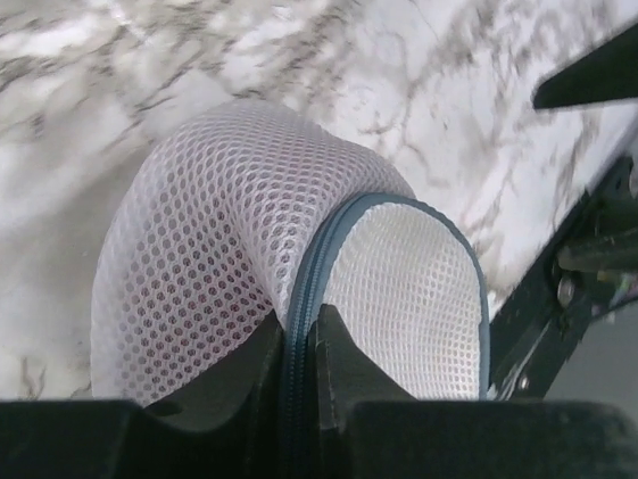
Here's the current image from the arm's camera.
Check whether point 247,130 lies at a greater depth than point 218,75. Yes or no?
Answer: No.
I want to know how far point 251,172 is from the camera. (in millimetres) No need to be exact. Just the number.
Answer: 149
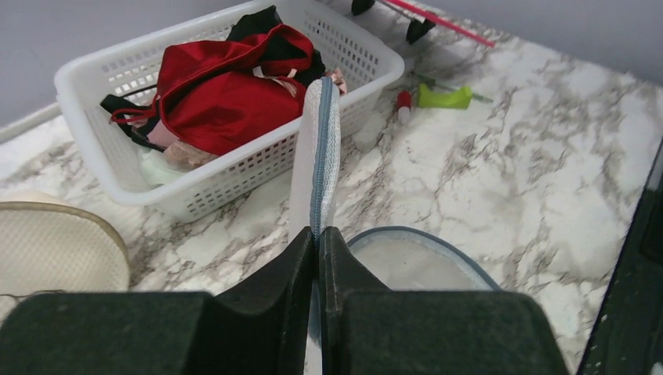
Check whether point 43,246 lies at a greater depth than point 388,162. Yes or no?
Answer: No.
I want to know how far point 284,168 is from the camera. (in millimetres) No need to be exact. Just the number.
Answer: 424
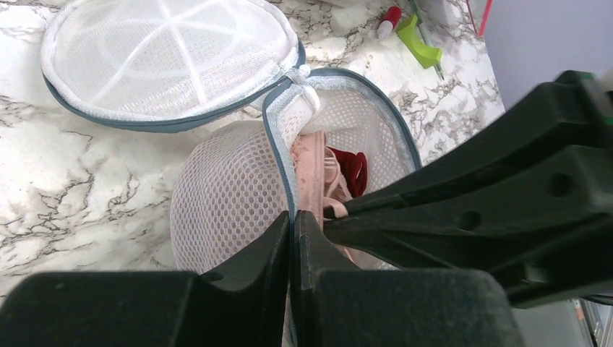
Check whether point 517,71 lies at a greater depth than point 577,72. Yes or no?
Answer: Yes.
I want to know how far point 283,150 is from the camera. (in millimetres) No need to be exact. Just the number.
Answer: 153
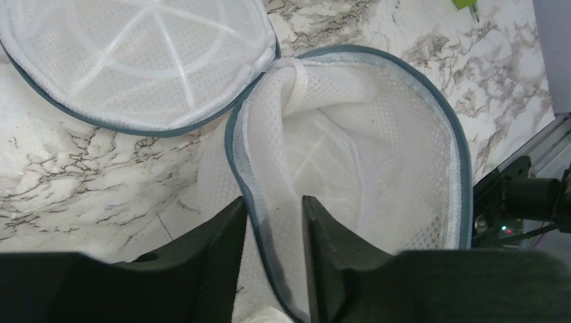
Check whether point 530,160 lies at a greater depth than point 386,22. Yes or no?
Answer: Yes.
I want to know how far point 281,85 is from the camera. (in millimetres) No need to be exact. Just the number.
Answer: 162
